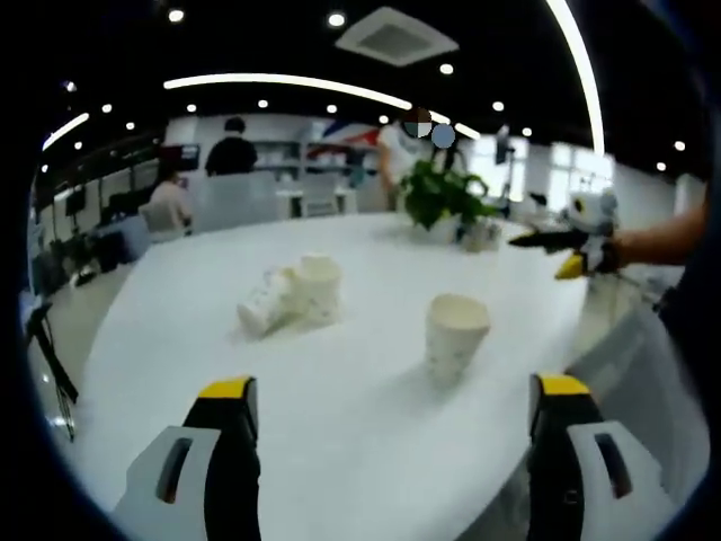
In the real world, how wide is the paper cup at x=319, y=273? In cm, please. 6.0 cm
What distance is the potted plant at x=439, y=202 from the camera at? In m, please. 0.776 m
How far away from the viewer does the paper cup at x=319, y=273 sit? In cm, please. 34.4 cm
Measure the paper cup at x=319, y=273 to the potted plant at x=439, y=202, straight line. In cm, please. 57.3 cm
